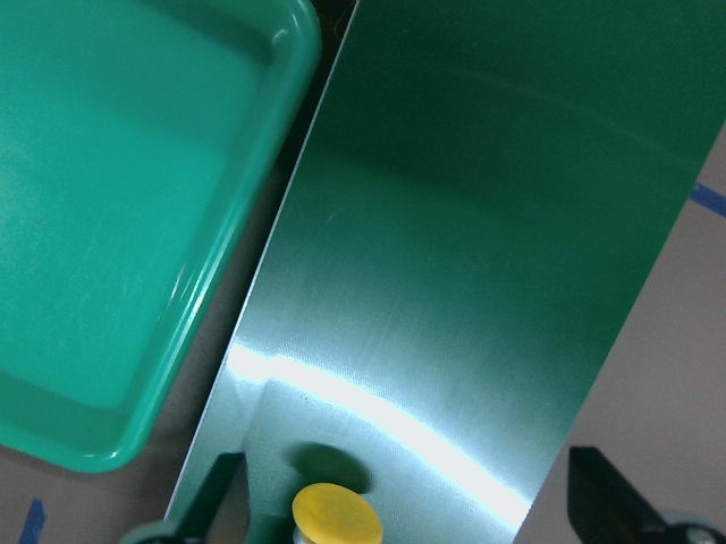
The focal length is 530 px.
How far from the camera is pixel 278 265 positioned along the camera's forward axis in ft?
0.672

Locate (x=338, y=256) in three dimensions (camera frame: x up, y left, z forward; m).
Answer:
(0.006, 0.010, 0.206)

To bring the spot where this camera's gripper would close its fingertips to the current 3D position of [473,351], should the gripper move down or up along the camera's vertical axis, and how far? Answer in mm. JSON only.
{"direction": "up", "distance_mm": 24}

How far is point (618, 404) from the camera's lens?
12.29 inches

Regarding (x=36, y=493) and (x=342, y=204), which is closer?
(x=342, y=204)

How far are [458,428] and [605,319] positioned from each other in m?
0.077

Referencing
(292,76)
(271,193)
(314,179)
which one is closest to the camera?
(314,179)

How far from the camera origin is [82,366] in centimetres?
27.2

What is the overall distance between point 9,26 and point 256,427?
20.8cm

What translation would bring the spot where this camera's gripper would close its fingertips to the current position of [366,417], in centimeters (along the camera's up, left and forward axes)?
(-0.4, 1.1, 6.3)

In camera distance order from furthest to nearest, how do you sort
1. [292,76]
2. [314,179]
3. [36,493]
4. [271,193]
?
1. [36,493]
2. [271,193]
3. [292,76]
4. [314,179]

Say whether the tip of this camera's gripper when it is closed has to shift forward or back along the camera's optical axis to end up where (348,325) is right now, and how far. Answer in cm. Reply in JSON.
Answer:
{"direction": "forward", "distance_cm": 5.3}

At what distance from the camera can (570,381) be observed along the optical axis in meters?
0.227

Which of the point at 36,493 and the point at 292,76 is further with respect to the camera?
the point at 36,493

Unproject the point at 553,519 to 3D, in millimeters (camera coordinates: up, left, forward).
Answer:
(-154, -116, 326)

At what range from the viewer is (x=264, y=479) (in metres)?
0.225

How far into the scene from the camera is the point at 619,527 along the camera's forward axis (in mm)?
115

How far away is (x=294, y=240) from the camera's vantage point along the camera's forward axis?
20.3 centimetres

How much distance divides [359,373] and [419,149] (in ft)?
0.306

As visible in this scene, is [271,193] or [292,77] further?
[271,193]

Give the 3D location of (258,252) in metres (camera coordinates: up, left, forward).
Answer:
(0.010, 0.055, 0.271)

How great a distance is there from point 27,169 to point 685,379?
373 millimetres

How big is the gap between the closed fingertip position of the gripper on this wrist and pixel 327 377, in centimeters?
6.5

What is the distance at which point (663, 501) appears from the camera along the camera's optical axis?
33.2 cm

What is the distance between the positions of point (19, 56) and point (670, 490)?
1.412ft

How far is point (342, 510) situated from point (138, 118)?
7.79 inches

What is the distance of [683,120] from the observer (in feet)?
0.677
